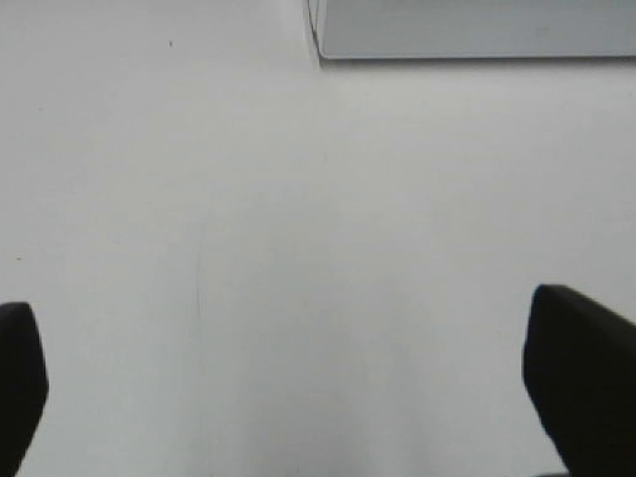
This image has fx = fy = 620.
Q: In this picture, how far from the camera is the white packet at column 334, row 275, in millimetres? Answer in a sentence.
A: This photo doesn't show any white packet.
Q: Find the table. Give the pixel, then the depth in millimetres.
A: column 265, row 202, 432mm
